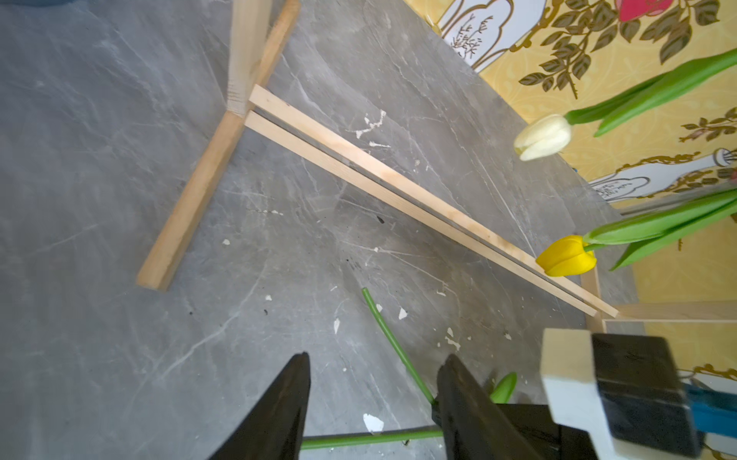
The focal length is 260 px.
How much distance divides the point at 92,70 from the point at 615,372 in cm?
33.2

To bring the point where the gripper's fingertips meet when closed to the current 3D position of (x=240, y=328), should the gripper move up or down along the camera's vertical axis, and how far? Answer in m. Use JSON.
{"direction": "down", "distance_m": 0.019}

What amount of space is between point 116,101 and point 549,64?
1.983 feet

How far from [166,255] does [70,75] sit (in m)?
0.13

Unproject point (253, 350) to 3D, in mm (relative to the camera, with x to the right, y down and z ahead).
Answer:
(-83, 85, 181)

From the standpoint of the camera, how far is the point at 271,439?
0.07 meters

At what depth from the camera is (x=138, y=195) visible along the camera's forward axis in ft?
0.56

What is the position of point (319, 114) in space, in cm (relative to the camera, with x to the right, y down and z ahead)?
(-5.2, -10.4, 26.2)

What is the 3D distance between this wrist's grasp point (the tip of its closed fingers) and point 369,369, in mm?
144

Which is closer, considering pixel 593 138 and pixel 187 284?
pixel 187 284

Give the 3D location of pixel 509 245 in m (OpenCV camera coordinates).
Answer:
(0.162, 0.024, 0.301)

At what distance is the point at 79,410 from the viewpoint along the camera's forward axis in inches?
5.30

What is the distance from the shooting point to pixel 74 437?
132 millimetres

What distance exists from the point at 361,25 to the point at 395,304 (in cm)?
32.5

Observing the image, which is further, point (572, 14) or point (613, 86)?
point (613, 86)

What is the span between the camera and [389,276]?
10.10 inches

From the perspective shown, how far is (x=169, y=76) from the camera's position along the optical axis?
0.20m

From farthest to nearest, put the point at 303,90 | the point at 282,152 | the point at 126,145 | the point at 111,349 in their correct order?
the point at 303,90 > the point at 282,152 > the point at 126,145 > the point at 111,349

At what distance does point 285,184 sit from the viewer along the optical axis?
22.5cm

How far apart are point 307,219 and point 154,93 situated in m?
0.14

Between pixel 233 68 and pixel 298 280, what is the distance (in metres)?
0.14

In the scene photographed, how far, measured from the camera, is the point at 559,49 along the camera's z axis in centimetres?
43.9

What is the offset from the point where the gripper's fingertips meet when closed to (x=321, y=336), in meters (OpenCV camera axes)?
(-0.040, 0.035, 0.112)

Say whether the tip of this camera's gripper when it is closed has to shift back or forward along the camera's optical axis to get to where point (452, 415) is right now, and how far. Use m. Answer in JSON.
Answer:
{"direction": "back", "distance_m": 0.024}

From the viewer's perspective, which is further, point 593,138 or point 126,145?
point 593,138

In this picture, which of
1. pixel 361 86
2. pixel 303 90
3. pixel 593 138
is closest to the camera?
pixel 303 90

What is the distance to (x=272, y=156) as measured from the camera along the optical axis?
0.737 ft
